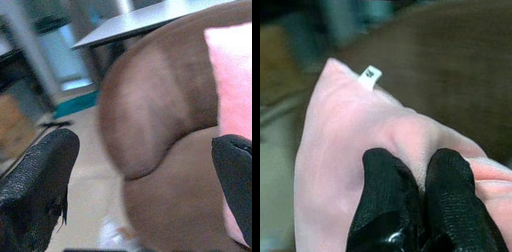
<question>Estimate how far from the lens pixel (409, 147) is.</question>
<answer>9.0cm</answer>
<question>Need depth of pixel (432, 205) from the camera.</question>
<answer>6.7cm</answer>
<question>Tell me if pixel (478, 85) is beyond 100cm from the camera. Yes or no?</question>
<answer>no</answer>
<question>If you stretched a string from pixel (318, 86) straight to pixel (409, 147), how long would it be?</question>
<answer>13.3cm</answer>
